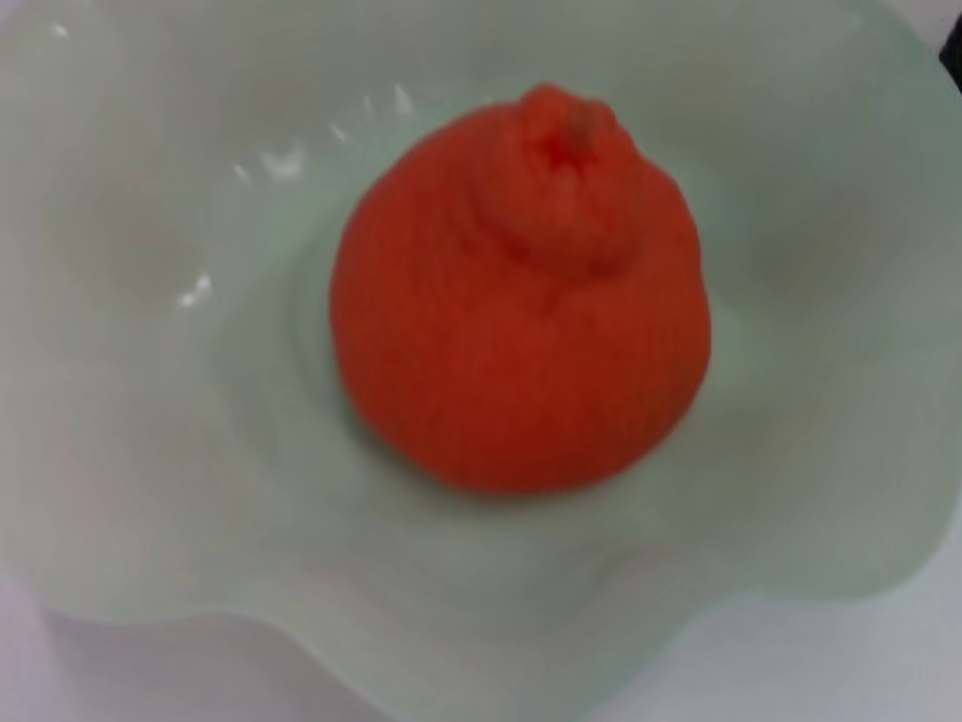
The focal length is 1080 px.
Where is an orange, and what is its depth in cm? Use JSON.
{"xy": [523, 313], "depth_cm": 21.4}
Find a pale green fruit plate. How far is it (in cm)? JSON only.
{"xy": [852, 456], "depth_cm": 23.0}
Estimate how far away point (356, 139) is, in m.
0.292
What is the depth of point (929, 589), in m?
0.242
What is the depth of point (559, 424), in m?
0.222
